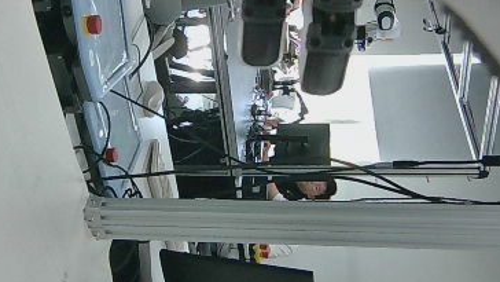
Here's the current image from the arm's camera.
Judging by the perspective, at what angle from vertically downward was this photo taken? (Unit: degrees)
82

